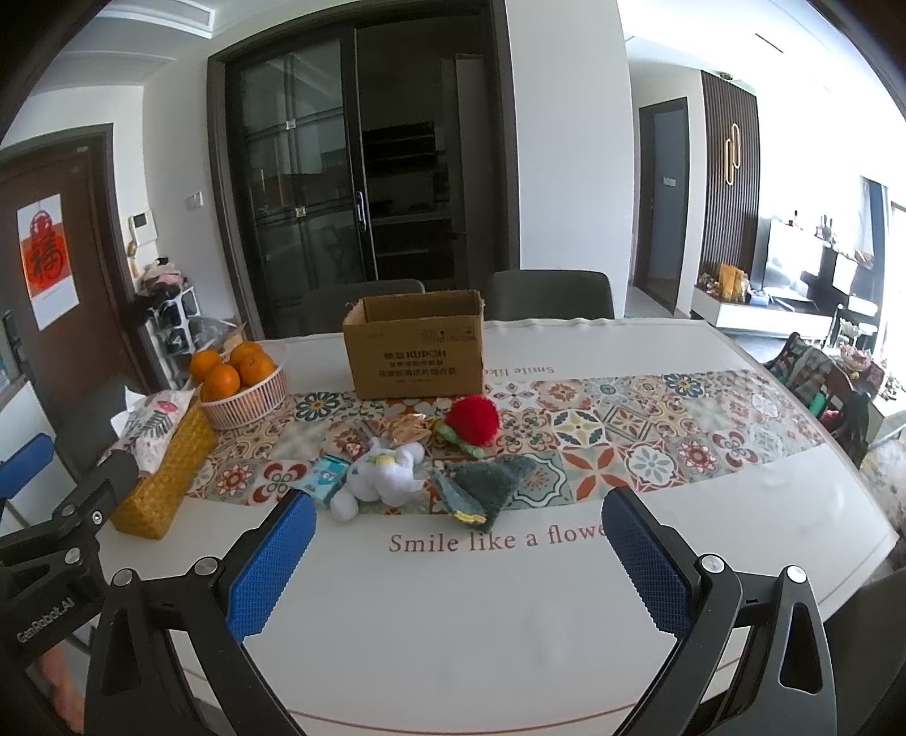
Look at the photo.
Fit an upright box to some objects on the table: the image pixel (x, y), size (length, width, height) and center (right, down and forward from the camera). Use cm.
1. white plush toy: [386, 475], [14.8, 7.0, 6.4], [-8.4, 14.5, 41.1] cm
2. gray cloth: [475, 493], [11.2, 8.1, 5.6], [3.4, 14.4, 40.6] cm

